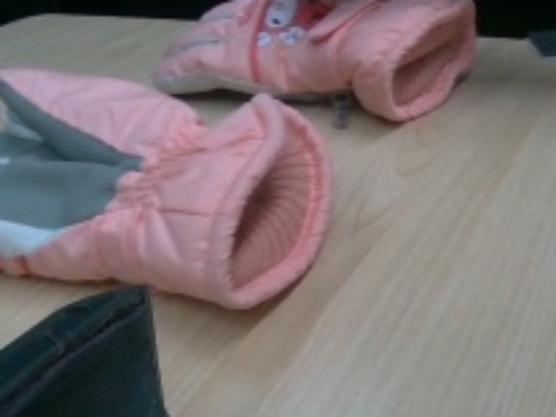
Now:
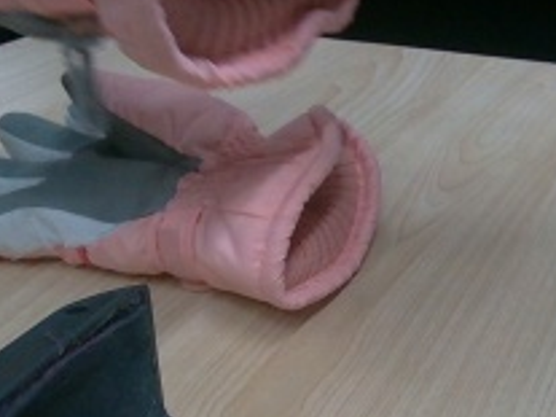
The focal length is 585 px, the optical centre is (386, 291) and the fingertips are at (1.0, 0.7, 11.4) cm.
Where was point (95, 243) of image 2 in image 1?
[35, 251]
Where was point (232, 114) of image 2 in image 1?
[172, 108]
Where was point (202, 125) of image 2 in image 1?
[142, 121]
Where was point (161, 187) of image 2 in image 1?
[102, 188]
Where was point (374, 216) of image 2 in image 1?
[328, 206]
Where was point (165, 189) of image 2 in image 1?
[105, 190]
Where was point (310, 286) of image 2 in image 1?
[261, 283]
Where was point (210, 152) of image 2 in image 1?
[151, 148]
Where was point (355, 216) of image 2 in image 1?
[308, 207]
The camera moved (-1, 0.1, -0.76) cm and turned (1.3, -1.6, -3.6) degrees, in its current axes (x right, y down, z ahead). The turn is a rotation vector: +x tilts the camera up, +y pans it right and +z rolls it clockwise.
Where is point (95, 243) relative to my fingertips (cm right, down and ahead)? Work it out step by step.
Same point in image 1: (35, 251)
Lens distortion: small
With the camera's turn undone = (35, 251) rotated by (-1.3, 1.6, 3.6) degrees = (60, 244)
Disparity in x = 60 - 95 = -35 px
Pixels from centre = 60 - 386 = -326 px
Depth = (focal length × move right - pixels from centre × move ahead) / disparity = (585 × (-1) - (-326) × (-0.76)) / (-35) = (-585 - 247.76) / (-35) = -832.76 / (-35) = 23.8 cm
Right of the camera = (x - centre x) × depth / focal length = (95 - 386) × 23.8 / 585 = -11.8 cm
Down from the camera = (y - centre y) × depth / focal length = (243 - 291) × 23.8 / 585 = -2.0 cm
From the fingertips = (right, down, depth) - fingertips = (-11.8, -2.0, 23.8) - (1.0, 0.7, 11.4) = (-12.8, -2.7, 12.4) cm
Between the fingers? no
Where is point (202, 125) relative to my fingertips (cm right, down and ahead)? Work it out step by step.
Same point in image 1: (142, 121)
Lens distortion: small
With the camera's turn undone = (142, 121) rotated by (-1.3, 1.6, 3.6) degrees = (173, 123)
Disparity in x = 173 - 202 = -29 px
Pixels from centre = 173 - 386 = -213 px
Depth = (focal length × move right - pixels from centre × move ahead) / disparity = (585 × (-1) - (-213) × (-0.76)) / (-29) = (-585 - 161.88) / (-29) = -746.88 / (-29) = 25.8 cm
Right of the camera = (x - centre x) × depth / focal length = (202 - 386) × 25.8 / 585 = -8.1 cm
Down from the camera = (y - centre y) × depth / focal length = (125 - 291) × 25.8 / 585 = -7.3 cm
From the fingertips = (right, down, depth) - fingertips = (-8.1, -7.3, 25.8) - (1.0, 0.7, 11.4) = (-9.1, -8.0, 14.4) cm
Between the fingers? no
